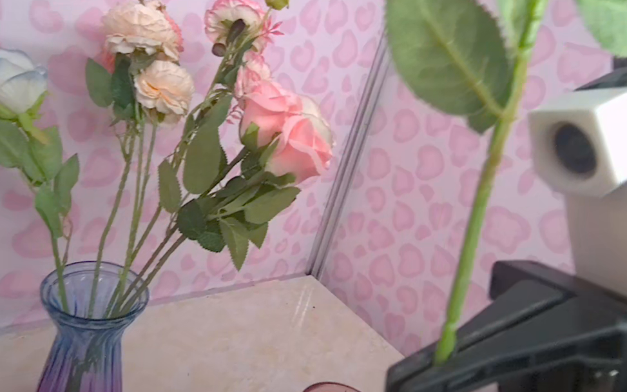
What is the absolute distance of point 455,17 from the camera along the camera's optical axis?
139 millimetres

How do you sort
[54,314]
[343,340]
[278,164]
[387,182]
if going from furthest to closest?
[387,182], [343,340], [54,314], [278,164]

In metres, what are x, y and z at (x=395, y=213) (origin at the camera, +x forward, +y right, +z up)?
(0.995, 0.187, -0.038)

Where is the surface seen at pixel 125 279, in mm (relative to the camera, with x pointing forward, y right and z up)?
(469, -206, -86)

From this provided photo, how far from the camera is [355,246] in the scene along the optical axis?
1072mm

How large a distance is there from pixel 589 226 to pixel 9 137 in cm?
47.3

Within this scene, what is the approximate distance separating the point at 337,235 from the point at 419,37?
3.197ft

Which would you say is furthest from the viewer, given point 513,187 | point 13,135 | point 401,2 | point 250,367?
point 513,187

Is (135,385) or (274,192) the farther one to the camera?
(135,385)

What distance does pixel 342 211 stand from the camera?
1.093 metres

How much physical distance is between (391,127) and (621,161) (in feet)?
2.848

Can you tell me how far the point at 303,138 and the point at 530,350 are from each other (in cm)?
23.5

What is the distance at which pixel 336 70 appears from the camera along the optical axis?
92.9cm

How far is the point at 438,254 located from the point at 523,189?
0.700 ft

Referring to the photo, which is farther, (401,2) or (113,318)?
(113,318)

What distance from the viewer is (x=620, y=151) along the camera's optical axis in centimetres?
14.3

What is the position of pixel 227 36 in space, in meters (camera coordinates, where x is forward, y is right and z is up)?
(0.529, -0.106, 0.182)

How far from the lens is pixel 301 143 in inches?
13.65

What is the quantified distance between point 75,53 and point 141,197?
0.850ft

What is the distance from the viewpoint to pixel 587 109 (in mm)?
144

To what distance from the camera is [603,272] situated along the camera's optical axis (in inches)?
6.95

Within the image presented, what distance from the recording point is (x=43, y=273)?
2.194 feet

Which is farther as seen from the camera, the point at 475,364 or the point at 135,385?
the point at 135,385
